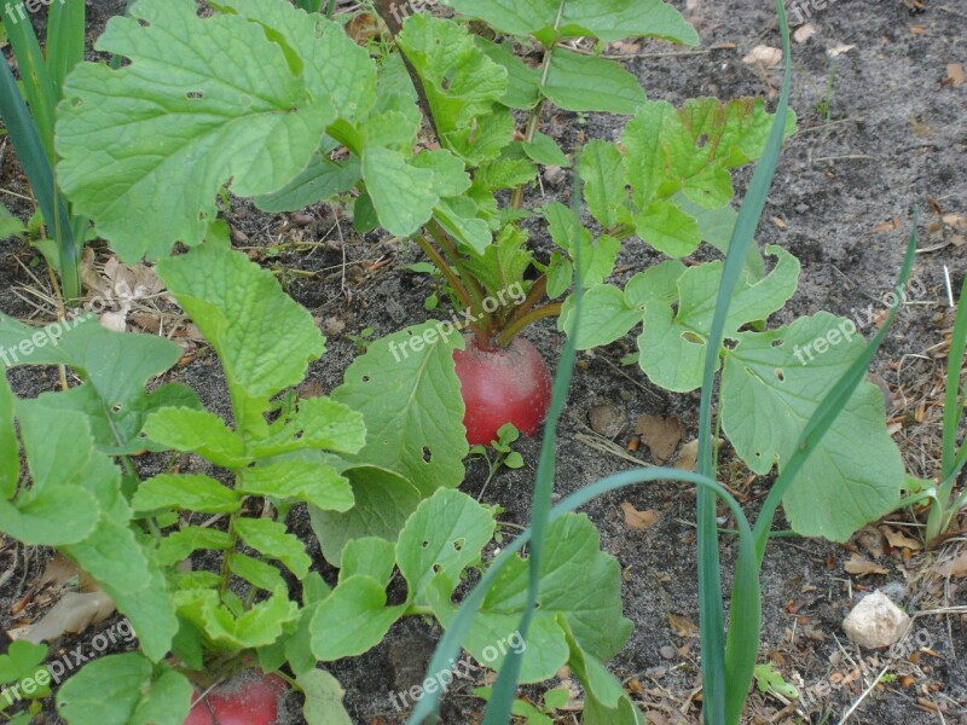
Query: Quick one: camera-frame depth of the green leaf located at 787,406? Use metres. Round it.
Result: Roughly 0.52 m from the viewpoint.
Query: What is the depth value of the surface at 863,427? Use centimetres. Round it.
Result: Depth: 52 cm.
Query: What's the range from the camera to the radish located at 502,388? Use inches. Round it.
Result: Roughly 23 in from the viewpoint.
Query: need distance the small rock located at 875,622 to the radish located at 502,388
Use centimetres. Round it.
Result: About 17 cm apart.
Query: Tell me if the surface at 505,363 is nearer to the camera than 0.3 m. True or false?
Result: False.
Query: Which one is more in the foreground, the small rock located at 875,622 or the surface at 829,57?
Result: The small rock located at 875,622 is closer.
